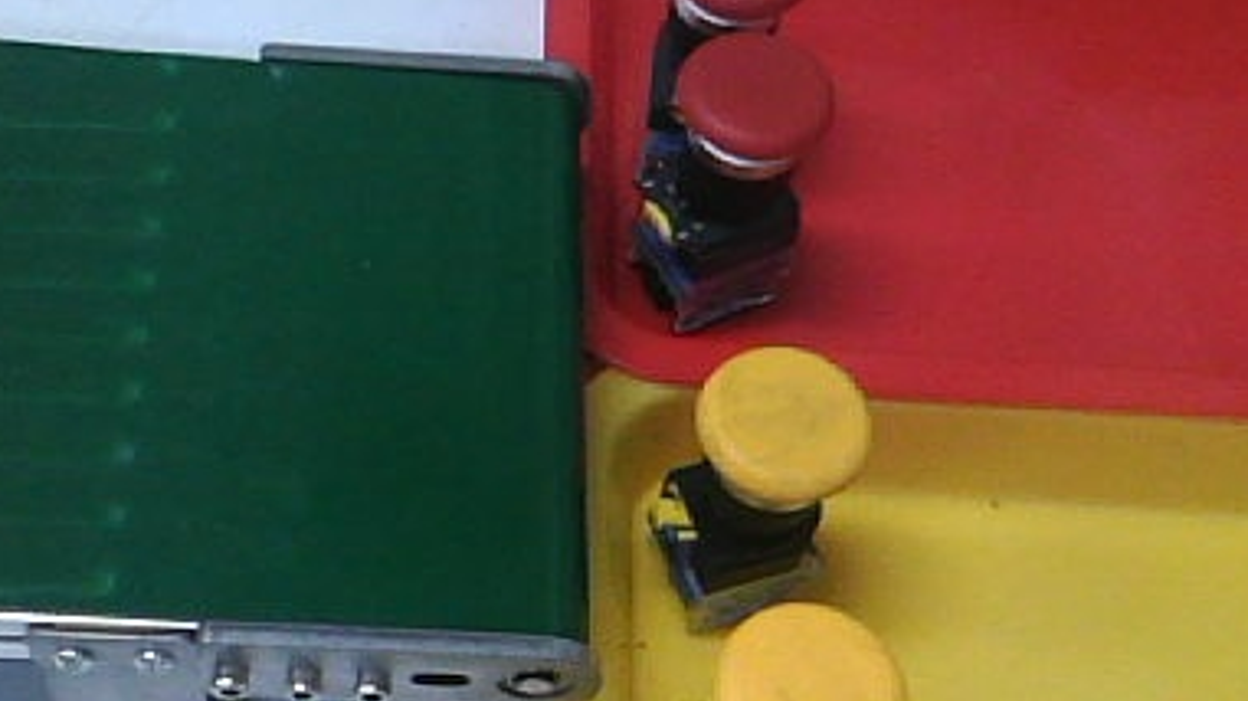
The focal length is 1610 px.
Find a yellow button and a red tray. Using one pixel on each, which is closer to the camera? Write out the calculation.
Yellow button: at (810, 696), depth: about 31.4 cm
Red tray: at (1180, 40), depth: about 50.9 cm
Compare the depths: 31.4 < 50.9
Closer to the camera: yellow button
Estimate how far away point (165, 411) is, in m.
0.343
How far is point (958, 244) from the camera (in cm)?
46.5
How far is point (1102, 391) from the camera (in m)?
0.406
